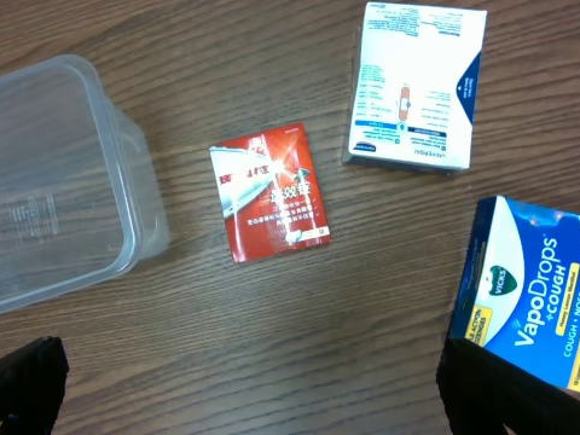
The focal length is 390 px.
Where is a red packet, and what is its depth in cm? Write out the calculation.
Pixel: (271, 195)
Edge pixels: (254, 134), (283, 253)
Apparent size = √((283 − 254)² + (253 − 134)²) = 122 px
True size ≈ 8.6 cm
Depth = focal length × true size ÷ apparent size = 390 × 8.6 ÷ 122 = 27.5 cm
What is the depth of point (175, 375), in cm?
30.8
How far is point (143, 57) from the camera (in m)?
0.326
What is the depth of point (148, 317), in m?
0.313
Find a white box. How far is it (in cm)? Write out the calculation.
Pixel: (416, 87)
Edge pixels: (355, 79), (475, 93)
Apparent size = √((475 − 355)² + (93 − 79)²) = 121 px
True size ≈ 8.0 cm
Depth = focal length × true size ÷ apparent size = 390 × 8.0 ÷ 121 = 25.8 cm
